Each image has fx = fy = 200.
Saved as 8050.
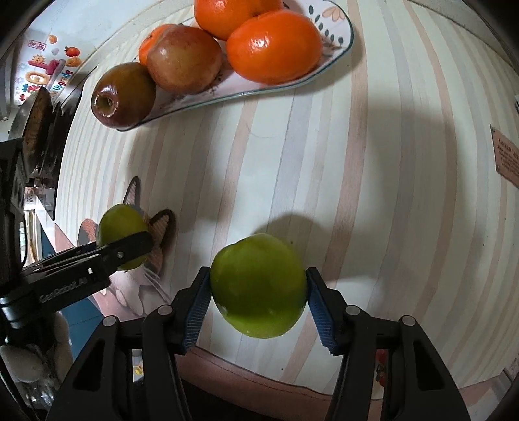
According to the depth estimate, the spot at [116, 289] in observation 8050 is 20.7 cm from the camera.
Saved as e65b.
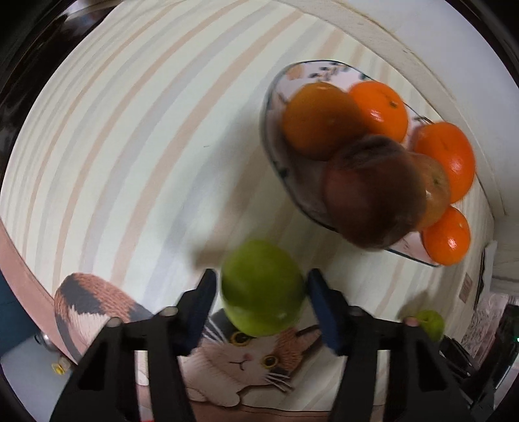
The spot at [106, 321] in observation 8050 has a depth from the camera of 6.0 cm.
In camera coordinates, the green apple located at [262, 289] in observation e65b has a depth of 10.0 cm.
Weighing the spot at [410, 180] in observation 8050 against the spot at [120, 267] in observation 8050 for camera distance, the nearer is the spot at [410, 180] in observation 8050.
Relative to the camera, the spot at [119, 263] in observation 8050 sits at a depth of 11.8 cm.
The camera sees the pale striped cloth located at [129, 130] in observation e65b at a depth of 13.0 cm.
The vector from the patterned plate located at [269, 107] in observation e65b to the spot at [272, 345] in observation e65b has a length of 18.7 cm.
